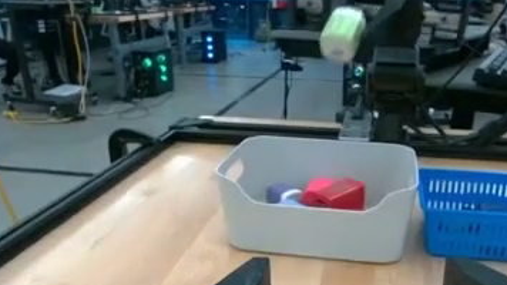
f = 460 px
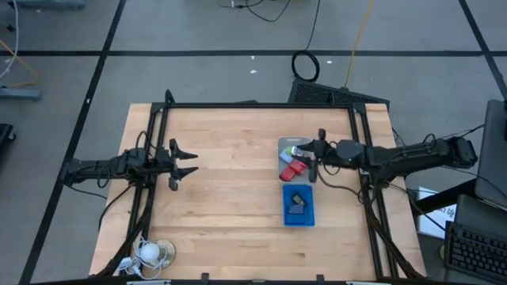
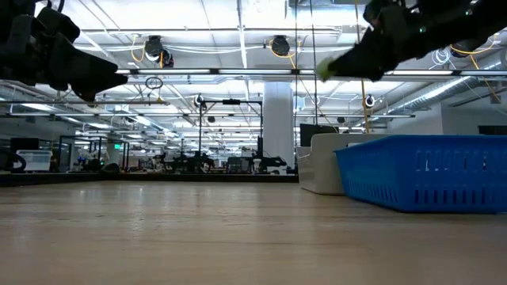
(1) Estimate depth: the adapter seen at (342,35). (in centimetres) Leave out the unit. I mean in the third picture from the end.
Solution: 40.9
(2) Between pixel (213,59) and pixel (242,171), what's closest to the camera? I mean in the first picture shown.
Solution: pixel (242,171)
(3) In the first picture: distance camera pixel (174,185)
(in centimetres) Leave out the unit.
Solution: 63.3
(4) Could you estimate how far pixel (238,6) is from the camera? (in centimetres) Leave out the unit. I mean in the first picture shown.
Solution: 521.8
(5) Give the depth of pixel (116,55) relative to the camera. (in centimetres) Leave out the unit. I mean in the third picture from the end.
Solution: 458.4
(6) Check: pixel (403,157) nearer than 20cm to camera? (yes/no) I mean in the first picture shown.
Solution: no
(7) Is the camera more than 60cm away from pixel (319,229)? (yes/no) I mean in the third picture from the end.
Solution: no
